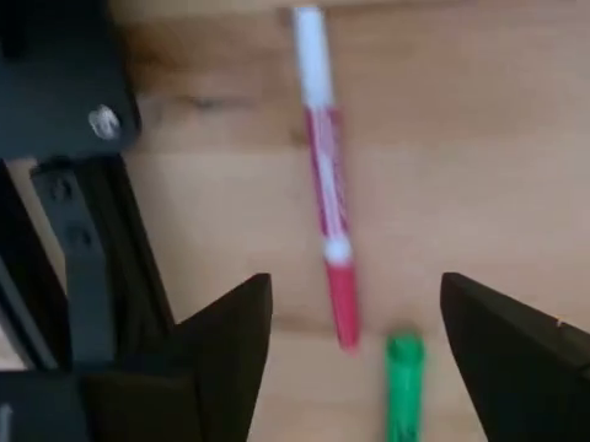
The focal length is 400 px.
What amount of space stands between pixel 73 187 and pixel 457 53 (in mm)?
145

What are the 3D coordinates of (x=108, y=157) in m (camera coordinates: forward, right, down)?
(0.159, -0.072, -0.024)

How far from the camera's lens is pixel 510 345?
2.80 inches

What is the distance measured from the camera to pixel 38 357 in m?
0.207

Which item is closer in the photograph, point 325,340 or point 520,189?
point 520,189

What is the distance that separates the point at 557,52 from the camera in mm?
119

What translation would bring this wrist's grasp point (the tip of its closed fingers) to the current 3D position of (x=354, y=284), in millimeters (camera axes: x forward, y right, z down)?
(67, 8, 8)

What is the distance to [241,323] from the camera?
7.8cm

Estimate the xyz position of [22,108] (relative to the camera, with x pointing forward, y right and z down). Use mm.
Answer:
(137, -90, -37)

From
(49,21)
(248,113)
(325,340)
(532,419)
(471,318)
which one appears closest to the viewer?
(532,419)

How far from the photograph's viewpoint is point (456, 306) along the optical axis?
9.3 cm

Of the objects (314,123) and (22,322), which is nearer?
(314,123)

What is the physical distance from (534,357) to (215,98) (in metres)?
0.129

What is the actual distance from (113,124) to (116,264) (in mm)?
63

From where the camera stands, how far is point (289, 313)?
0.631 feet

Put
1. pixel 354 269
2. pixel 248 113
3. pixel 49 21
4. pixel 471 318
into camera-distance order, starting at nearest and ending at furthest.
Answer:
1. pixel 471 318
2. pixel 49 21
3. pixel 248 113
4. pixel 354 269

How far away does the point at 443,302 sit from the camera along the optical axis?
10.4cm

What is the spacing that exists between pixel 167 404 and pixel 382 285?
0.135 metres

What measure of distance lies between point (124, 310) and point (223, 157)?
79 mm

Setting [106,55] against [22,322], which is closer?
[106,55]

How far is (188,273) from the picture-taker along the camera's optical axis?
0.192 metres

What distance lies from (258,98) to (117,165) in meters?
0.064

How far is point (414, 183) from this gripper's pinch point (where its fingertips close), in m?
0.060

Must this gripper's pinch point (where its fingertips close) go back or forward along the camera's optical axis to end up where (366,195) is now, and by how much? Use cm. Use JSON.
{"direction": "forward", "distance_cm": 4.7}

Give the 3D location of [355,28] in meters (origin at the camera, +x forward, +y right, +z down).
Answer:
(0.128, 0.020, -0.063)

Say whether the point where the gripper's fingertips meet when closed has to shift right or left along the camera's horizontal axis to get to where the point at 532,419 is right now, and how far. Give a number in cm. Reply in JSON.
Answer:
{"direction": "right", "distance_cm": 2.3}

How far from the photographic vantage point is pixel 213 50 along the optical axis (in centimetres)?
14.1
